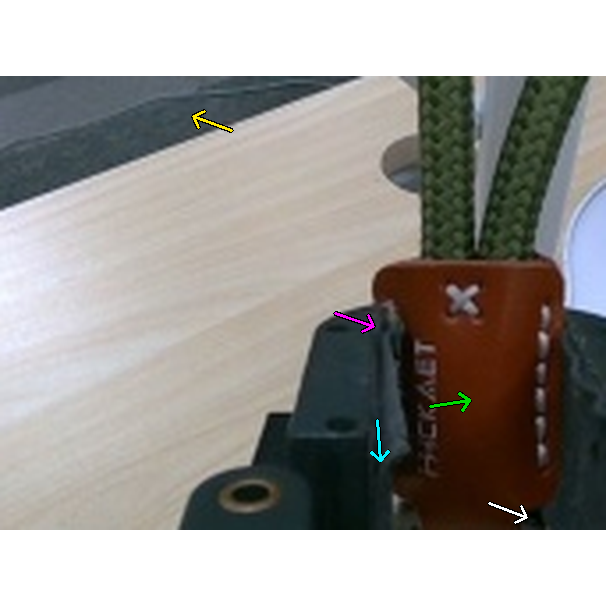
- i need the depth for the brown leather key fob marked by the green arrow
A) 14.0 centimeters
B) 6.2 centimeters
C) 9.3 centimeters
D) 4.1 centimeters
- C
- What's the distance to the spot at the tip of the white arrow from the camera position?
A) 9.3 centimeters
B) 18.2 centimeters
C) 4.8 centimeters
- A
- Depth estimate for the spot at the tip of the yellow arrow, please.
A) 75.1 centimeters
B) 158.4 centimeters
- B
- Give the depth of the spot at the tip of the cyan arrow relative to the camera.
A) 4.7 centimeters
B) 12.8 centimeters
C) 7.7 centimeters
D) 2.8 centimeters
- C
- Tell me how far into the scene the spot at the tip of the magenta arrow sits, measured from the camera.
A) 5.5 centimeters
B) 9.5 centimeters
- B
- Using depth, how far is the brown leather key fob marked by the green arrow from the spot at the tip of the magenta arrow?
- 1.5 centimeters.
